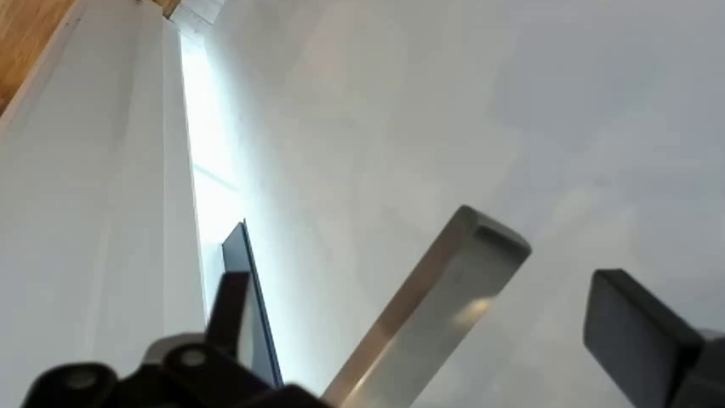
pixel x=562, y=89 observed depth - 27.4 centimeters
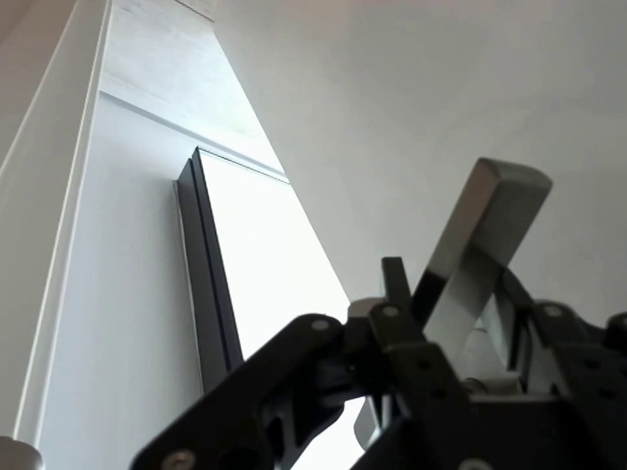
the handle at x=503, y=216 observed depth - 13.1 centimeters
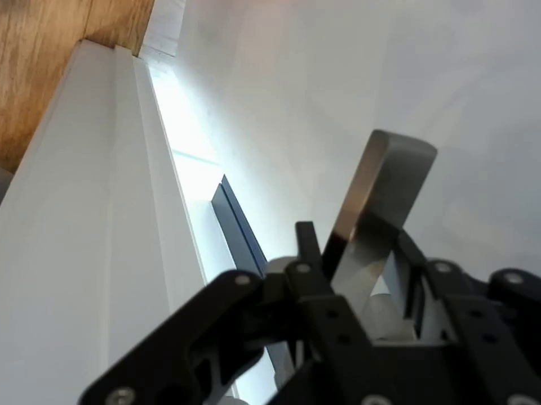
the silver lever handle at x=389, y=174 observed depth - 13.7 centimeters
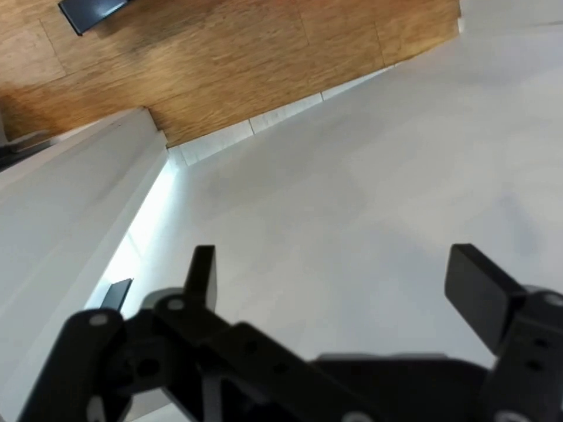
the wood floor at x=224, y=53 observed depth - 108.7 centimeters
